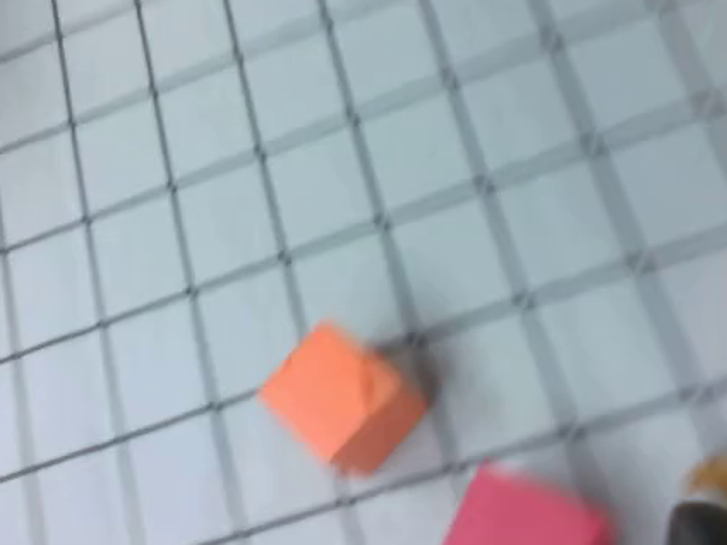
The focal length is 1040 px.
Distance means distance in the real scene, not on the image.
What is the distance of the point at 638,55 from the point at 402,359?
138 millimetres

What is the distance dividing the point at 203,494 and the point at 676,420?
16.3 cm

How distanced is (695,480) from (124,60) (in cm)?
28.7

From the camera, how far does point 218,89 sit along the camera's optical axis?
0.429 m

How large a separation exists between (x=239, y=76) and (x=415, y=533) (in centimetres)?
20.1

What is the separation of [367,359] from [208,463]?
83 millimetres

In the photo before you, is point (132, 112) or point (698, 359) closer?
point (698, 359)

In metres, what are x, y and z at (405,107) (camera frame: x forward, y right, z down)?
(0.399, 0.016, -0.063)

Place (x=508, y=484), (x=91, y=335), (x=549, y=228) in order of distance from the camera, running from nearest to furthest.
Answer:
(x=508, y=484)
(x=549, y=228)
(x=91, y=335)

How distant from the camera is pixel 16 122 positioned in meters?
0.454

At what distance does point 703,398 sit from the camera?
325 mm

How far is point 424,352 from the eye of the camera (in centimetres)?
35.9

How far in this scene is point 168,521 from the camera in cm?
36.8

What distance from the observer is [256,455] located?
0.366 metres

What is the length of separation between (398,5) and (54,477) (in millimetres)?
227

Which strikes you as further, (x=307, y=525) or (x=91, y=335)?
(x=91, y=335)

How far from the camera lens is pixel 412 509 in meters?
0.342

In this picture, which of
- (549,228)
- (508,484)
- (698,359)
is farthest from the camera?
(549,228)

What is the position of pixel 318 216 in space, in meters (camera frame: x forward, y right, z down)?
(0.393, -0.017, -0.021)

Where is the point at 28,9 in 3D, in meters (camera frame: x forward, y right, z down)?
(0.474, -0.152, -0.119)

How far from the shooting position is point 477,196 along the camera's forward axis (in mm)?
376

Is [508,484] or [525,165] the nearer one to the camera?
[508,484]

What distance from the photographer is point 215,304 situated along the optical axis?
0.393m
